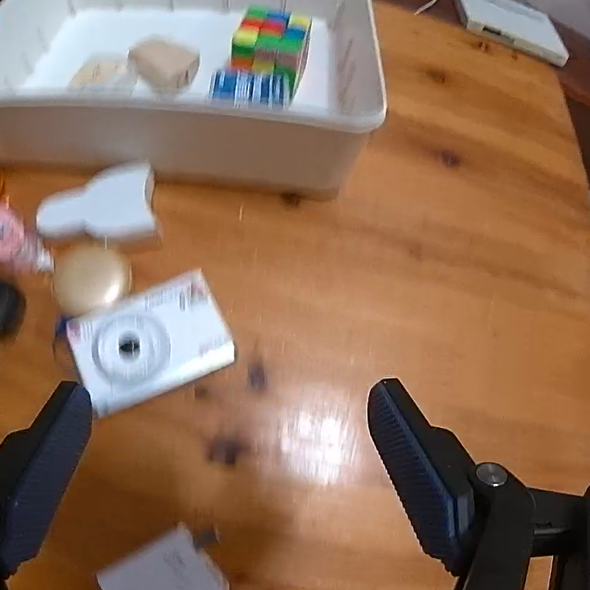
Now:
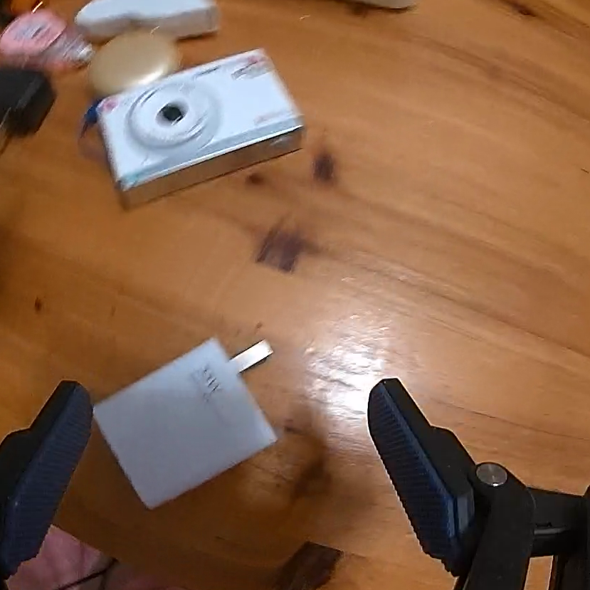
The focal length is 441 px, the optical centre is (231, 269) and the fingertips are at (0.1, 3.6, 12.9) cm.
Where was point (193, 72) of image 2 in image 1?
[144, 300]
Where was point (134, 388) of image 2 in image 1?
[123, 563]
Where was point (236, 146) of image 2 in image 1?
[184, 379]
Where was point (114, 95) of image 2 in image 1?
[78, 317]
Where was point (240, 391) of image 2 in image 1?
[201, 561]
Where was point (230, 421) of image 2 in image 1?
[195, 583]
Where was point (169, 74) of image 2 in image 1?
[123, 297]
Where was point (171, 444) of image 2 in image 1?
out of view
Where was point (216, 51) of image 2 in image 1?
[163, 266]
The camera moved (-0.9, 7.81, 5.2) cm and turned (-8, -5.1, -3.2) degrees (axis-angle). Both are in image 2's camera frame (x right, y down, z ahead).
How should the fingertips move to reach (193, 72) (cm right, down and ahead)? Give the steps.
Match in image 1: (144, 300)
Lens distortion: too large to triangulate
Estimated depth ≈ 20.3 cm
Right of the camera ≈ -1.9 cm
Down from the camera ≈ -9.8 cm
Offset = (right, down, depth) − fingertips = (-1.9, -9.8, 20.3) − (0.1, 3.6, 12.9) = (-2.0, -13.4, 7.4) cm
Between the fingers? no
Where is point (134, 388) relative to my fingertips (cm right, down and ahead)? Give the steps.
Match in image 1: (123, 563)
Lens distortion: too large to triangulate
Estimated depth ≈ 15.5 cm
Right of the camera ≈ -3.6 cm
Down from the camera ≈ 4.4 cm
Offset = (right, down, depth) − fingertips = (-3.6, 4.4, 15.5) − (0.1, 3.6, 12.9) = (-3.7, 0.8, 2.6) cm
Between the fingers? no
